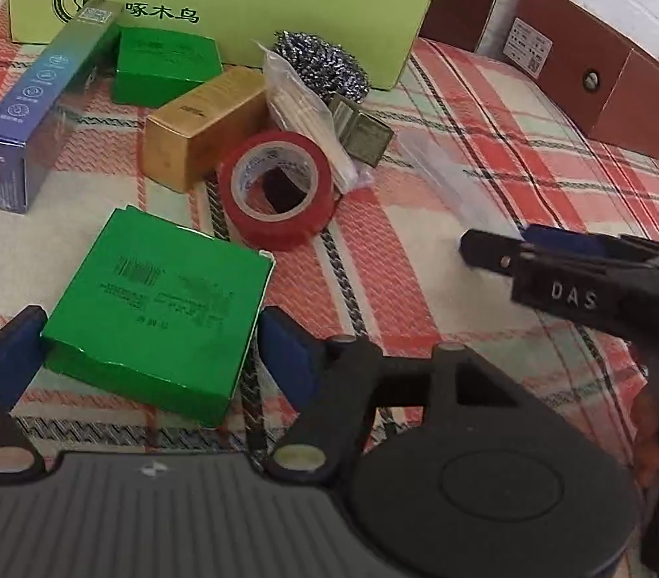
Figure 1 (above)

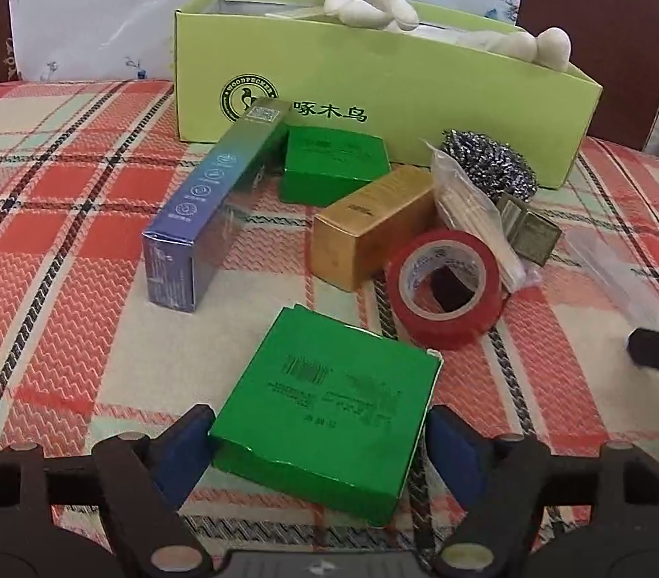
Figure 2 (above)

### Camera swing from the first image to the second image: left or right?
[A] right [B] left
B

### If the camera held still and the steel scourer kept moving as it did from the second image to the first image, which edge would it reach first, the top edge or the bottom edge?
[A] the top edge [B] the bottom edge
A

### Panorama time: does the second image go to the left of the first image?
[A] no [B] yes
B

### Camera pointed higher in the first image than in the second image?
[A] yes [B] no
B

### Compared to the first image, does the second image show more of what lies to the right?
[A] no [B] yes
A

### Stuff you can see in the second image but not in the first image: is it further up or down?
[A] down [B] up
B

